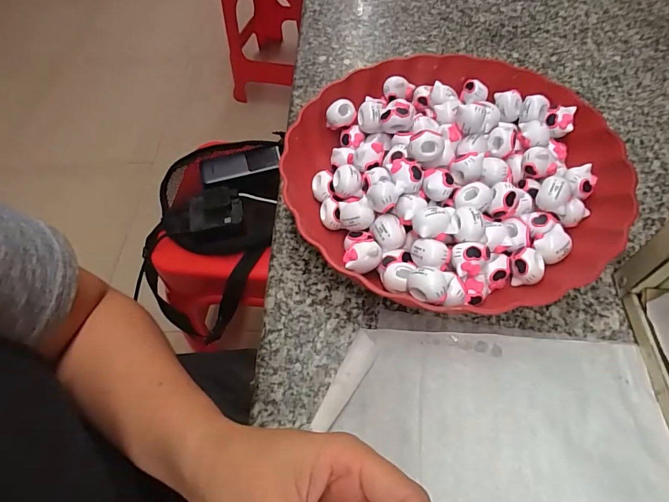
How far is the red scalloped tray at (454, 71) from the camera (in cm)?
32.0
